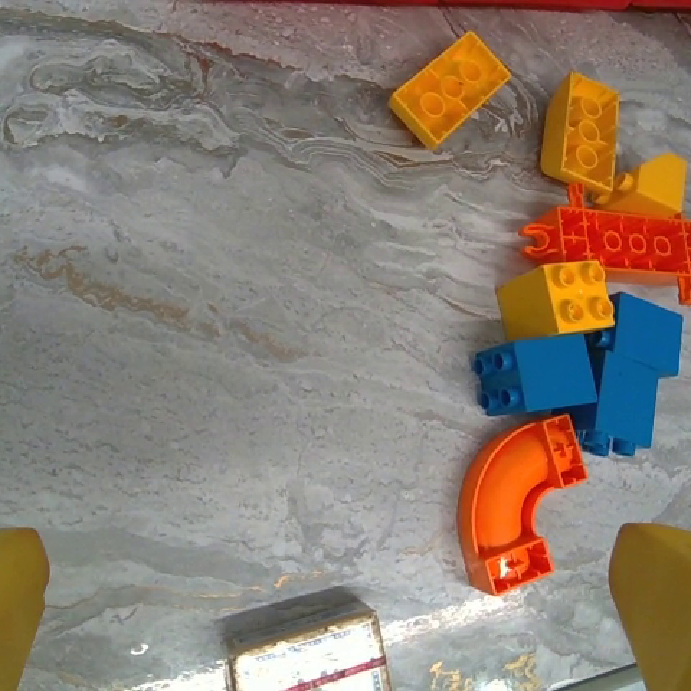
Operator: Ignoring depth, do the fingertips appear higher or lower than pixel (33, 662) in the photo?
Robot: The fingertips are higher in the photo.
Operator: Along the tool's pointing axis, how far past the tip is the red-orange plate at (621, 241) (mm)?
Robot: Around 220 millimeters to go.
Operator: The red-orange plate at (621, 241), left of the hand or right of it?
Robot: I'm going with right.
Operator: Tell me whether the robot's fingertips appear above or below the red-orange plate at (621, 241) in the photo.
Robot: The robot's fingertips appear below the red-orange plate at (621, 241) in the photo.
